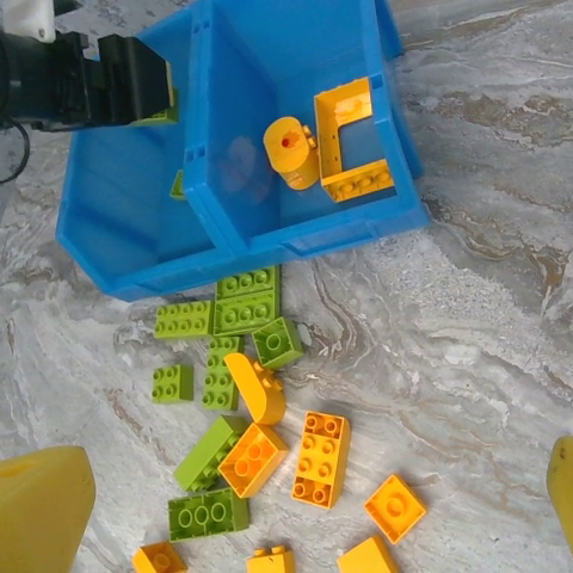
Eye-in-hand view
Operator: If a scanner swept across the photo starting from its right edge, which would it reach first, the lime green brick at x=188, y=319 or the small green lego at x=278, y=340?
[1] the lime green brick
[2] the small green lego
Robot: 2
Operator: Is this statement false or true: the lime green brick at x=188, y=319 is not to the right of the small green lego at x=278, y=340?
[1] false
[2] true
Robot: 2
